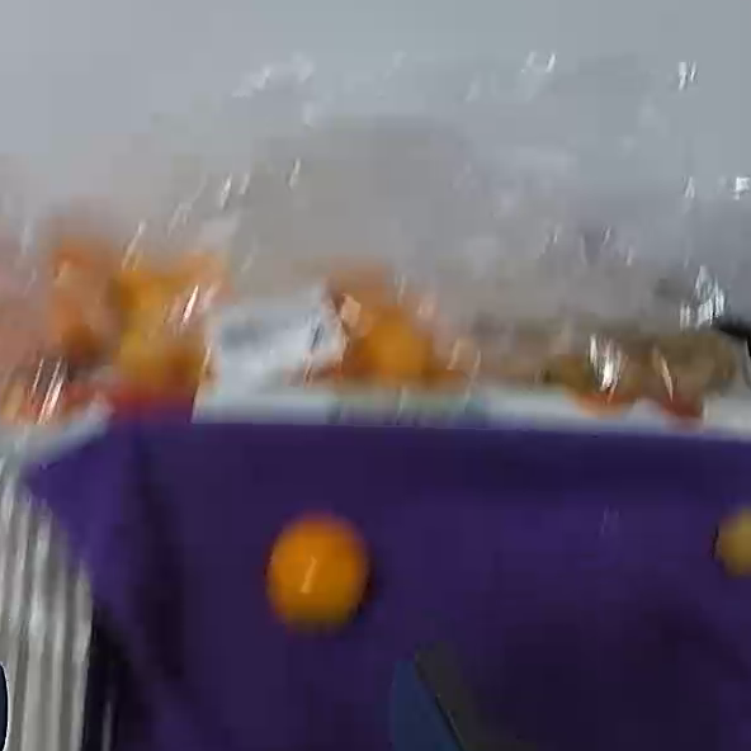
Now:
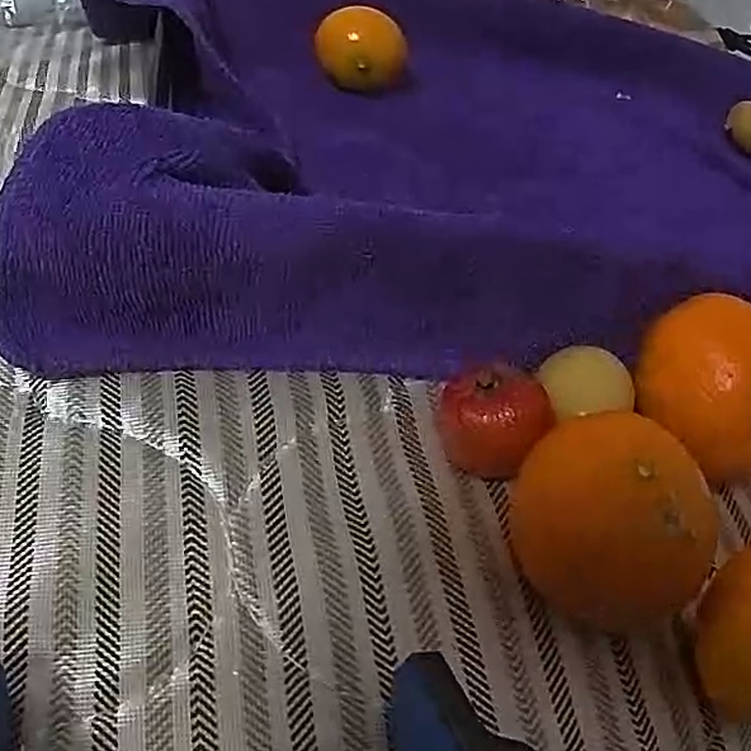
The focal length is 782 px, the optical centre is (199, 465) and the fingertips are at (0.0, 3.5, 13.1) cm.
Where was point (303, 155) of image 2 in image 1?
out of view
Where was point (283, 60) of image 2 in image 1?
[234, 603]
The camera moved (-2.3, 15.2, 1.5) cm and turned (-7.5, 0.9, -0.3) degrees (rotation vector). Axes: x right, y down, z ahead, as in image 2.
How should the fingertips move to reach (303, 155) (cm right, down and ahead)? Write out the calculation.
Same point in image 1: out of view, so can't triangulate
Depth ≈ 21.6 cm
Right of the camera ≈ 3.1 cm
Down from the camera ≈ -9.1 cm
Offset = (right, down, depth) − fingertips = (3.1, -9.1, 21.6) − (0.0, 3.5, 13.1) = (3.1, -12.6, 8.5) cm
If I closed now, would that point be between the fingertips? no
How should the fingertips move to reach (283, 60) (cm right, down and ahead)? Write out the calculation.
Same point in image 1: (234, 603)
Lens distortion: too large to triangulate
Depth ≈ 26.0 cm
Right of the camera ≈ 3.1 cm
Down from the camera ≈ -15.0 cm
Offset = (right, down, depth) − fingertips = (3.1, -15.0, 26.0) − (0.0, 3.5, 13.1) = (3.1, -18.5, 12.9) cm
If I closed now, would that point be between the fingertips? no
